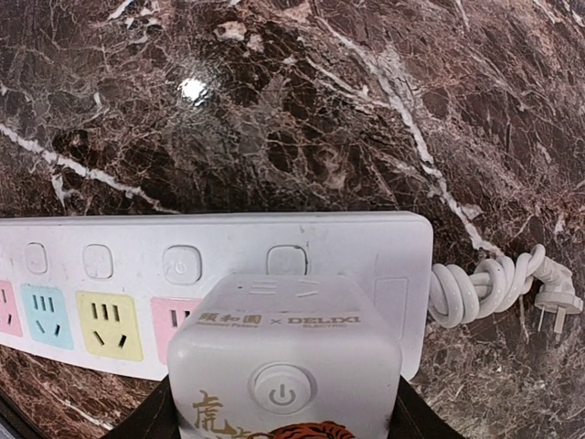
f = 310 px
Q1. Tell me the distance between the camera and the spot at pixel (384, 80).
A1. Approximately 0.141 metres.

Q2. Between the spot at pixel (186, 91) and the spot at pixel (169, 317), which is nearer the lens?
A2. The spot at pixel (169, 317).

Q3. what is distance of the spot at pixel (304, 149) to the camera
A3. Approximately 0.145 metres.

